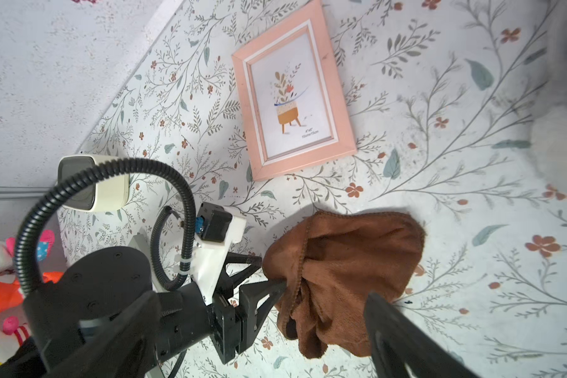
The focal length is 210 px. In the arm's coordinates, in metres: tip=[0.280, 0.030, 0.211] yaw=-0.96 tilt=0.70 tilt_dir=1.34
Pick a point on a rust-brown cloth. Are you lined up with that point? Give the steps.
Rust-brown cloth: at (339, 257)
Going straight down, the gripper lands at: (339, 234)
Offset right in the picture ~ 0.002 m
Offset up in the picture ~ -0.022 m
Picture right, in the arm's axes = (cos(yaw), sin(yaw)) = (cos(-0.96), sin(-0.96)) = (0.574, -0.819)
Picture up, in the arm's axes = (-sin(yaw), cos(yaw)) = (0.819, 0.574)
Move = offset right * picture right + offset up * picture up = 0.002 * (0.574, -0.819) + (-0.022) * (0.819, 0.574) = (-0.017, -0.014) m
Target = tip + move = (0.280, 0.030) + (-0.017, -0.014) = (0.263, 0.016) m
Length of the move = sqrt((-0.017)**2 + (-0.014)**2) = 0.022 m
Lined up (within 0.02 m)? 0.022 >= 0.02, so no
